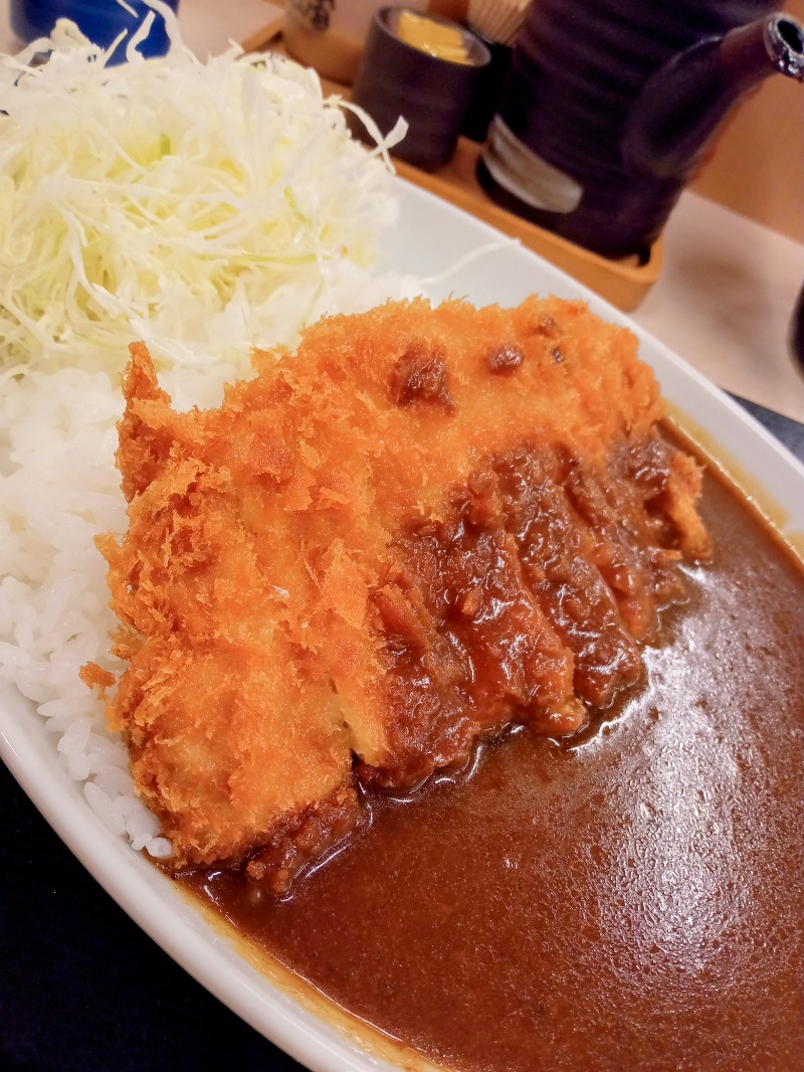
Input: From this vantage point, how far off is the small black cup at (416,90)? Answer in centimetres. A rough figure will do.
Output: approximately 45 centimetres
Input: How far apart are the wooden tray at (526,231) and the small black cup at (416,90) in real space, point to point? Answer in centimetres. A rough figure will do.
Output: approximately 7 centimetres
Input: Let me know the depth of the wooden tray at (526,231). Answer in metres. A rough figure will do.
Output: approximately 0.47 metres
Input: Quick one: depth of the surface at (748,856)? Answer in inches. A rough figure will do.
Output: approximately 13 inches
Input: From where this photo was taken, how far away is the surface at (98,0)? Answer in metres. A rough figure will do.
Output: approximately 0.46 metres
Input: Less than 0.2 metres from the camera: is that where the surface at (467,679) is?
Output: no
